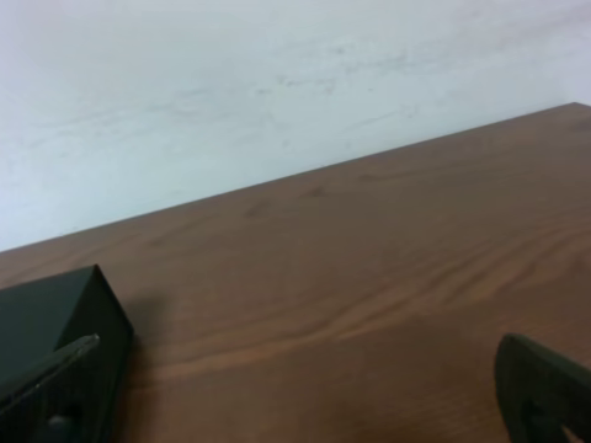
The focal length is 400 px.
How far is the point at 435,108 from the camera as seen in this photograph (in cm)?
62.7

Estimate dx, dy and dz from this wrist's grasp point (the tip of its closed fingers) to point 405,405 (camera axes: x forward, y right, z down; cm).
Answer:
(16.7, 7.3, 8.7)

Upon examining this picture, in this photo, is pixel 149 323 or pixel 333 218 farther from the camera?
pixel 333 218

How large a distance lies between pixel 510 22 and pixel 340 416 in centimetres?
60.2

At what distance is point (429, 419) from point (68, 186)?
585mm

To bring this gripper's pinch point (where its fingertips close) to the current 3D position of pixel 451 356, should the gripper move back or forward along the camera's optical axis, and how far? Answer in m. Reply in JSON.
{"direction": "forward", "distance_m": 0.191}

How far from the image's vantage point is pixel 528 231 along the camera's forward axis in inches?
15.27

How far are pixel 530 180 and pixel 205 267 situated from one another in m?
0.393

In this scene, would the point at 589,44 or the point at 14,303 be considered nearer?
the point at 14,303

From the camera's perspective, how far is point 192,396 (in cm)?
30.4

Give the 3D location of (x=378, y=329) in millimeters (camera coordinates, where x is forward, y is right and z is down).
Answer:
(323, 67, 87)

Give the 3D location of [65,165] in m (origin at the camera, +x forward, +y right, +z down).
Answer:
(0.591, -0.342, -0.083)

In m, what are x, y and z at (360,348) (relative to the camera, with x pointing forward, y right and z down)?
(0.310, 0.050, 0.099)

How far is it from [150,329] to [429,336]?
0.832ft

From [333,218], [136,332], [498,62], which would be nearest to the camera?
[136,332]

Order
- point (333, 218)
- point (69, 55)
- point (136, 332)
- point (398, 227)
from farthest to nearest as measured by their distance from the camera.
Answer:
point (69, 55), point (333, 218), point (398, 227), point (136, 332)

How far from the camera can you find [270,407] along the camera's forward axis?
0.924ft

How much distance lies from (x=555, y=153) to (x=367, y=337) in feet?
1.262

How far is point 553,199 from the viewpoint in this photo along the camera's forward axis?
424 mm

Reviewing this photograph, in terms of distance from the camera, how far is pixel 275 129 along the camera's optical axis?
1.998 ft

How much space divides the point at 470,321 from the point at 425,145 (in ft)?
1.216

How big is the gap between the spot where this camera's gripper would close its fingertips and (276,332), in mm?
256

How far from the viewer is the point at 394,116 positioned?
0.623 m

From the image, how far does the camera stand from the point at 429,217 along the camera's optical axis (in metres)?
0.446

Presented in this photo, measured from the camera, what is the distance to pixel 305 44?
0.561 metres

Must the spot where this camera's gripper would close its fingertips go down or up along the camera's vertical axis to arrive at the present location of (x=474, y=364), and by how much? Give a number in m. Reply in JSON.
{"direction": "down", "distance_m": 0.065}

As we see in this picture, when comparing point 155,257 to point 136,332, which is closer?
point 136,332
